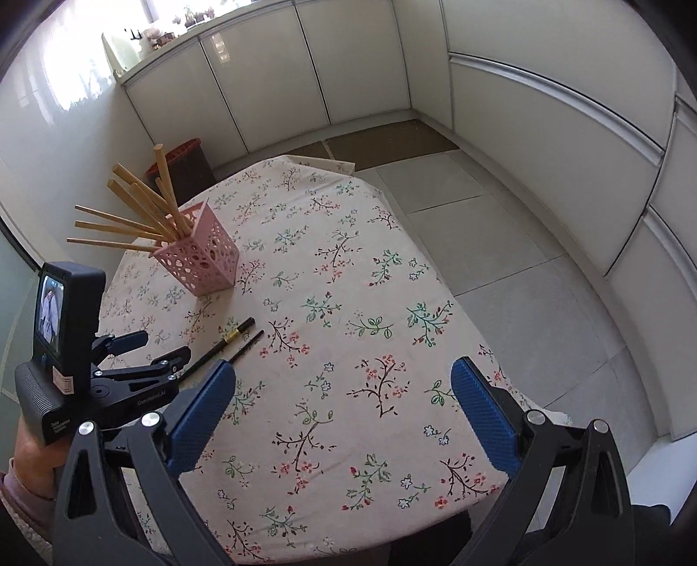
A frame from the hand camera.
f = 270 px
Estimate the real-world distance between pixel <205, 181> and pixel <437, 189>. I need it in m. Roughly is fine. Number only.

0.89

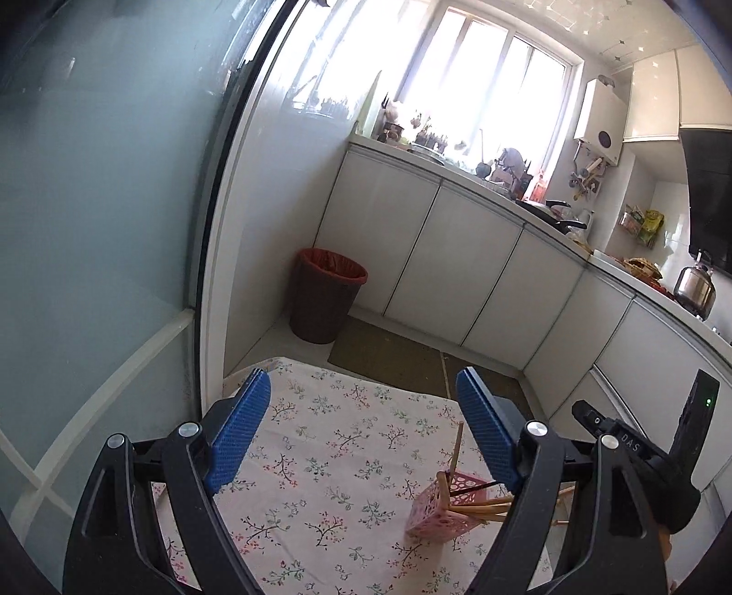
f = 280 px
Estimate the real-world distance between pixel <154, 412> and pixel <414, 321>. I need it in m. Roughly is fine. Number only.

1.15

